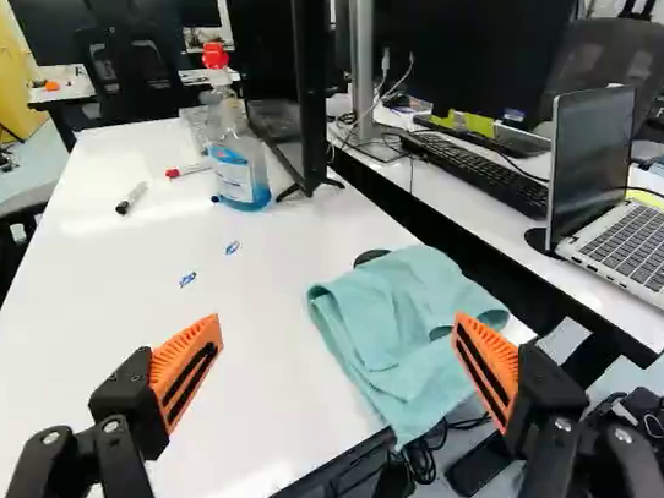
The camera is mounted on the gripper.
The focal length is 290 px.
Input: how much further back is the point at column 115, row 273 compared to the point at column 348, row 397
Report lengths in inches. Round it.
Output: 5in
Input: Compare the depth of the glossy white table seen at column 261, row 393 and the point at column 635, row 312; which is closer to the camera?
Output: the glossy white table seen at column 261, row 393
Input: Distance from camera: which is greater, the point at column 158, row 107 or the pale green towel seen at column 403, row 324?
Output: the point at column 158, row 107
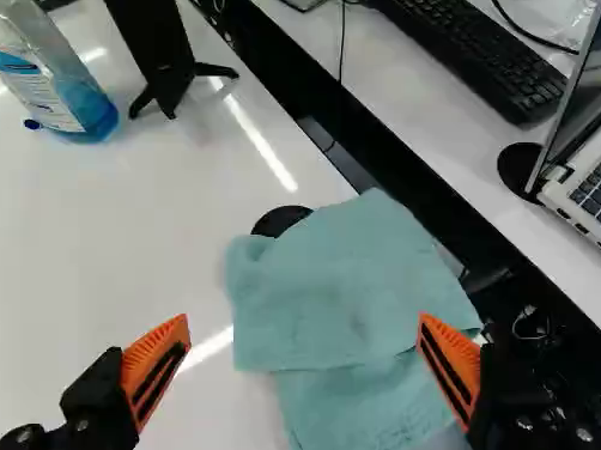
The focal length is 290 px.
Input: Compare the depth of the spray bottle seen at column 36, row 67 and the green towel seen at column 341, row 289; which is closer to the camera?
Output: the green towel
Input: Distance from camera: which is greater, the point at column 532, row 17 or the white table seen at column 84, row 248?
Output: the point at column 532, row 17
